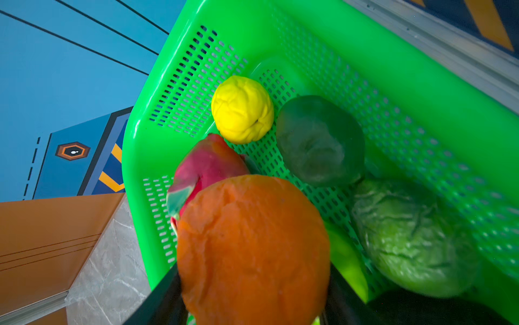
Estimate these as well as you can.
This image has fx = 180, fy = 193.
In this picture, how far from the camera is the orange fruit?

0.064 m

For the yellow lemon, is its width over 0.2 m?

no

Which sits closer to the camera, the yellow lemon or the green basket, in this frame?

the green basket

